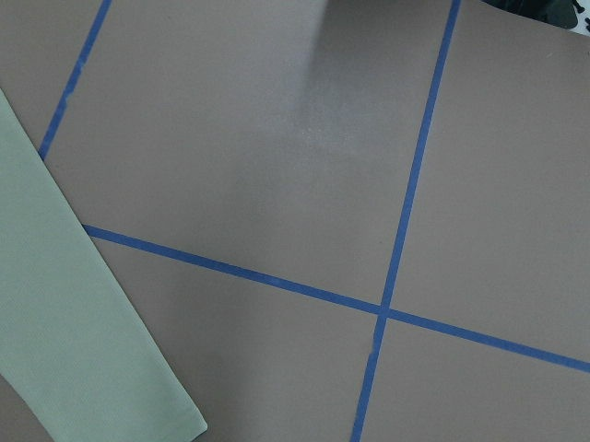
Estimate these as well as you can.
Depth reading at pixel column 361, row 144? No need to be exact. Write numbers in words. Forty-nine centimetres
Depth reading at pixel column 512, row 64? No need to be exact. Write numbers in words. Fifty-two centimetres
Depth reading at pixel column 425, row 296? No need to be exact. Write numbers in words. Forty-six centimetres
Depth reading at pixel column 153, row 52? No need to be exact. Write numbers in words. Forty-nine centimetres
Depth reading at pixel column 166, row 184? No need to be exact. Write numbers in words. Forty-six centimetres
